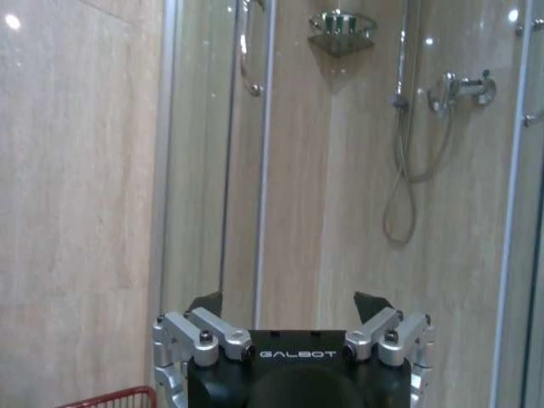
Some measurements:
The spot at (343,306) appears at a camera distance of 1.37 m.
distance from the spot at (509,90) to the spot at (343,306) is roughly 0.91 m
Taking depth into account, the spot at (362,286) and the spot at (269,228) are 0.49 m apart.
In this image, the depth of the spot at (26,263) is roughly 0.72 m.
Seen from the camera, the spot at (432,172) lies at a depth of 1.11 m.
